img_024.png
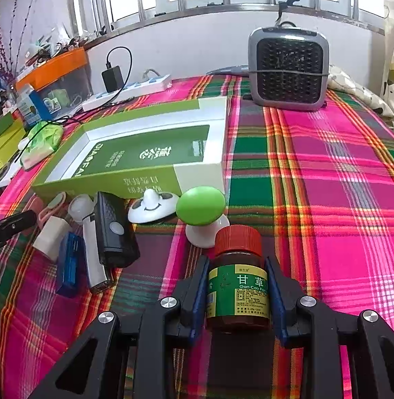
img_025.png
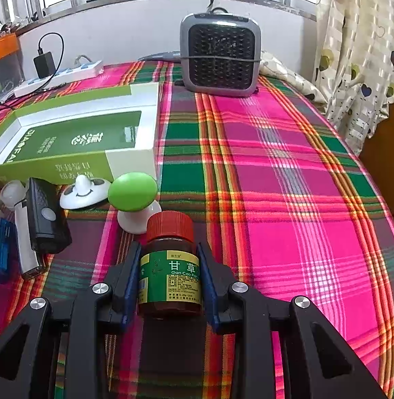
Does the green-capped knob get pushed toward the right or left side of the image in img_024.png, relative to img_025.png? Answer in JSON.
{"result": "right"}
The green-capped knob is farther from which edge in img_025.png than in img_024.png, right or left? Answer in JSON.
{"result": "right"}
